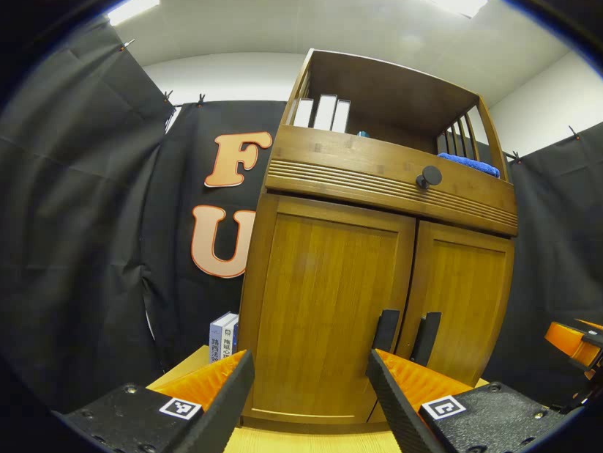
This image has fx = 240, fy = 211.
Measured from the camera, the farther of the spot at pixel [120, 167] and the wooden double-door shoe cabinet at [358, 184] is the spot at pixel [120, 167].
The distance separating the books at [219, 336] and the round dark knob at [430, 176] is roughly 608 mm.
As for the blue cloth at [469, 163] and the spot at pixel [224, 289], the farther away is the spot at pixel [224, 289].
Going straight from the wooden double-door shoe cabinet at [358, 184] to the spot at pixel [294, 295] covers 226 mm.
